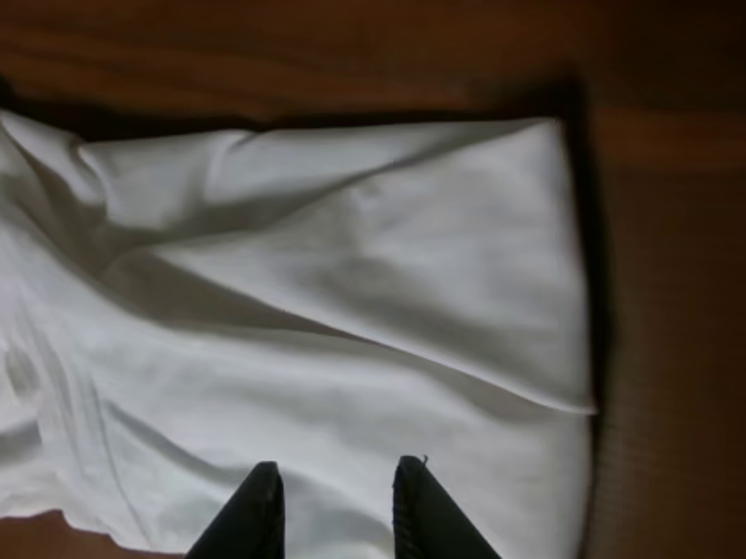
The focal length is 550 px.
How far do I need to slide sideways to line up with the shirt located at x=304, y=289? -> I'd say 1.1 centimeters to the left.
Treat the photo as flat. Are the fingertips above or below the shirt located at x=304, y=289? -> In the photo, the fingertips are below the shirt located at x=304, y=289.
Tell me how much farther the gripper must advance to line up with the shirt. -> Looks like 10.4 centimeters.
